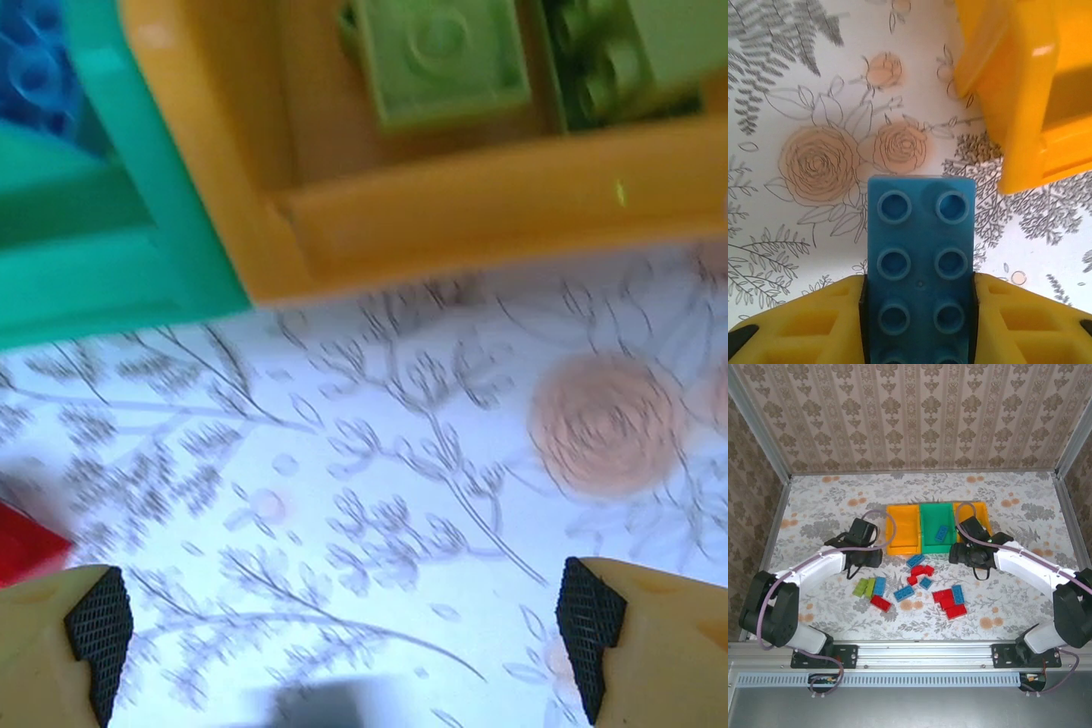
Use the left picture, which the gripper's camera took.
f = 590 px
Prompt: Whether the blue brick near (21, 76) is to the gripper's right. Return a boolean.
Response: false

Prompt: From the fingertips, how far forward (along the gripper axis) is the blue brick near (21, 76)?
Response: 10.4 cm

